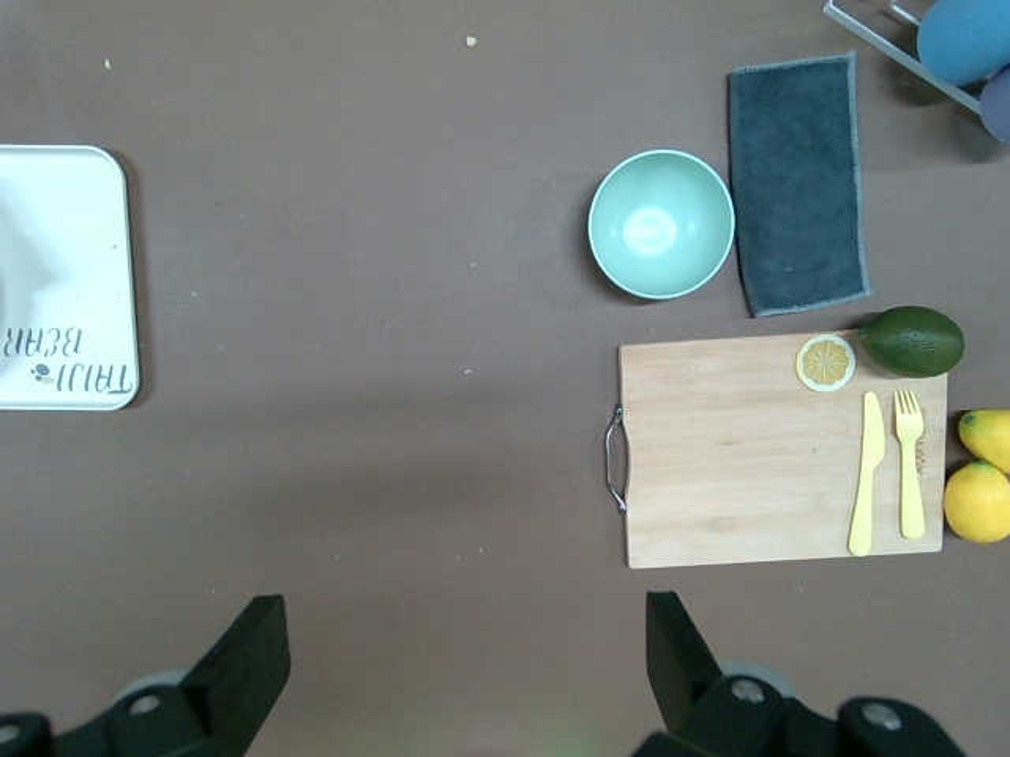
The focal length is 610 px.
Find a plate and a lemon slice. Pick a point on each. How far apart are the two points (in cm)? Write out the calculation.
Plate: at (68, 319), depth ≈ 62.1 cm
Lemon slice: at (826, 358), depth ≈ 60.9 cm
Offset in the image plane ≈ 77.2 cm
Depth offset = 62.1 - 60.9 = 1.2 cm
Distance = √(offset in the image plane² + depth offset²) = √(77.2² + 1.2²) = 77.2 cm
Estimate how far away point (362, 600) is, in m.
0.661
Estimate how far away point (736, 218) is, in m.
0.601
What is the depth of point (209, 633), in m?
0.668
